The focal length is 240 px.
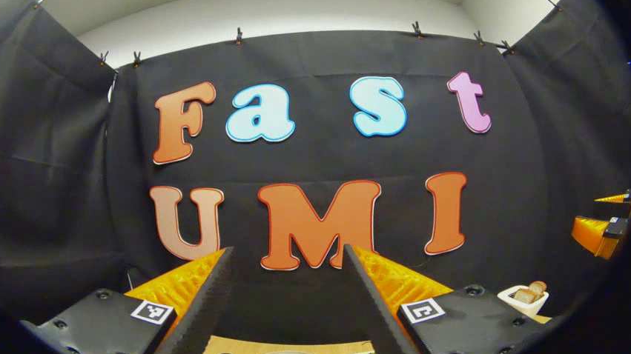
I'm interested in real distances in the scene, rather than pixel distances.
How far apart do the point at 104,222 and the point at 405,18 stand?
222.3cm

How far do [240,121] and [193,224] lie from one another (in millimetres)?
438

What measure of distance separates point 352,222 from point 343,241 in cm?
6.9

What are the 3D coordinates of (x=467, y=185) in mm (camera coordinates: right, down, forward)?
(509, 51, 677)

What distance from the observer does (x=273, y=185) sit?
70.4 cm

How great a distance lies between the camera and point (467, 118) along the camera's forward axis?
2.358 ft

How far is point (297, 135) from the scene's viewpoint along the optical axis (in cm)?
73.4

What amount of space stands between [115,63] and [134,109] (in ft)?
1.597

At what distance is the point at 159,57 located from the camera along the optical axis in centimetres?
84.0

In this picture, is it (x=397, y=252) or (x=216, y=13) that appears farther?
(x=216, y=13)

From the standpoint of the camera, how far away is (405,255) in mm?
653

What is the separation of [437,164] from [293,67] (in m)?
0.645

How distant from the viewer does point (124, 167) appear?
77.9 cm

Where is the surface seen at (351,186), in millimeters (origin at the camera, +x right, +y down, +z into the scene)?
(104, 32, 685)

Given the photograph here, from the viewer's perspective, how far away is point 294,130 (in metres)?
0.738

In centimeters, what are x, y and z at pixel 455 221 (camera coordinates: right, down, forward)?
(45.2, 17.7, 65.9)

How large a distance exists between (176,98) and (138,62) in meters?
0.453

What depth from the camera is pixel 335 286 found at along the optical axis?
649mm

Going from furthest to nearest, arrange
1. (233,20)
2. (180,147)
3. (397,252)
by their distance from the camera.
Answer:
(233,20)
(180,147)
(397,252)

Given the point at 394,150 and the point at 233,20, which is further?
the point at 233,20

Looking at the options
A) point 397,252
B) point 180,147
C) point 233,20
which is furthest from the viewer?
point 233,20

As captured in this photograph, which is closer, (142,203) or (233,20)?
(142,203)

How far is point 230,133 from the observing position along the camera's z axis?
0.751 m
